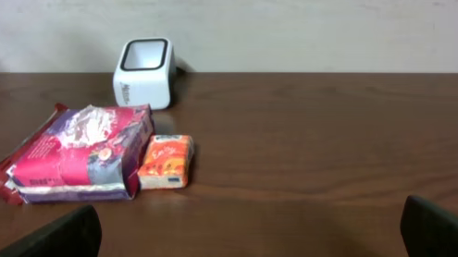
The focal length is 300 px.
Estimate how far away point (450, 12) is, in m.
0.521
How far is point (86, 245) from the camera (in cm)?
8.5
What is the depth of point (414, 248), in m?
0.087
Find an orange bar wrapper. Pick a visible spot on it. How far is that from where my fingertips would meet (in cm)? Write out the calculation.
Where the fingertips would meet: at (243, 229), depth ≈ 9.5 cm
Orange bar wrapper: at (169, 152), depth ≈ 34.4 cm
Ahead = object depth - fingertip depth = 34.4 - 9.5 = 24.9 cm
Right of the fingertips ≈ -8.5 cm
Down from the fingertips ≈ 0.3 cm
Straight-line distance = sqrt(ahead^2 + right^2 + down^2) = sqrt(24.9^2 + (-8.5)^2 + 0.3^2) = 26.3 cm
